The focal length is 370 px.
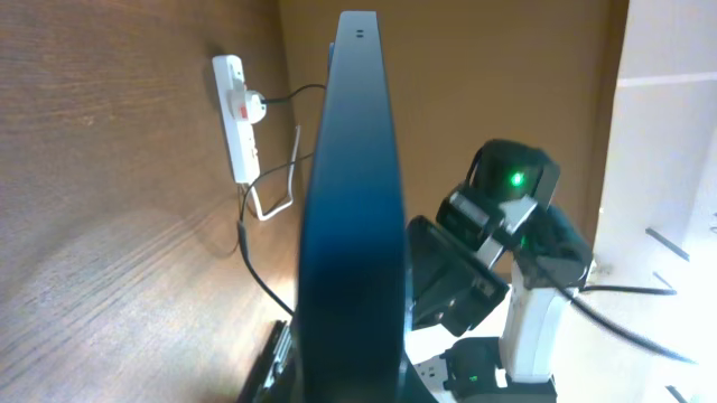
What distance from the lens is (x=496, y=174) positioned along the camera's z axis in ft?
1.055

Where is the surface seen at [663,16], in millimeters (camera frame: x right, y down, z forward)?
(1540, -943, 1824)

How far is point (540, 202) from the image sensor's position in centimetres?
33.3

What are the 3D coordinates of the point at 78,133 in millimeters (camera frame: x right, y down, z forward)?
(-250, -61, 321)

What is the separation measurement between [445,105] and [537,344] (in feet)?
2.115

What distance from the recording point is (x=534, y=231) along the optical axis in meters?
0.345

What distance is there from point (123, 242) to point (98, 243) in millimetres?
33

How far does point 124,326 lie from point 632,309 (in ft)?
10.953

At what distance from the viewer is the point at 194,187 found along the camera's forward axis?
1.632ft

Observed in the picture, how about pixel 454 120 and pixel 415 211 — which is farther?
pixel 415 211

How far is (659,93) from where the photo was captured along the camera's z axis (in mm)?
2168

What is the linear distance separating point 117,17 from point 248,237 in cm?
39.3

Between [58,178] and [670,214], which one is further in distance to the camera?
[670,214]

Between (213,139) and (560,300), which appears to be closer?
(560,300)

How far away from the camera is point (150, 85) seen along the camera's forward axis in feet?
1.367

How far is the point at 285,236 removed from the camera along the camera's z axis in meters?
0.868

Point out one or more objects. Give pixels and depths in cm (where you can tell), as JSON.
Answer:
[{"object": "white socket", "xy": [238, 114], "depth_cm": 57.0}, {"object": "white cord", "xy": [264, 216]}]

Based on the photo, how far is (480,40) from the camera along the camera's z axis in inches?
33.96
